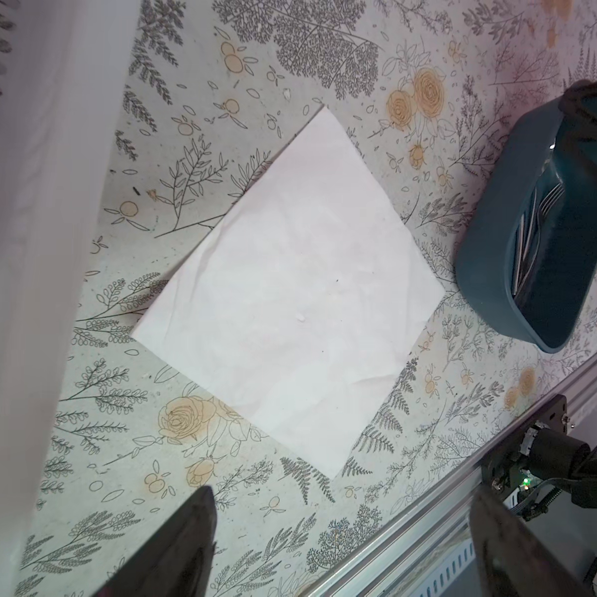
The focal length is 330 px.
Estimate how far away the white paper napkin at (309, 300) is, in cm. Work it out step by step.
Real span ~ 19.8 cm
Edge pixels: (231, 407), (386, 196)
Apparent span = sqrt((386 - 231)**2 + (407 - 196)**2) = 262 px
Depth = focal length * real span / apparent span = 330 * 19.8 / 262 = 24.9 cm
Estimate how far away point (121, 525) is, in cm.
20.2
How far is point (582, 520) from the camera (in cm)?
60.0
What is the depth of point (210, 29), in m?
0.202
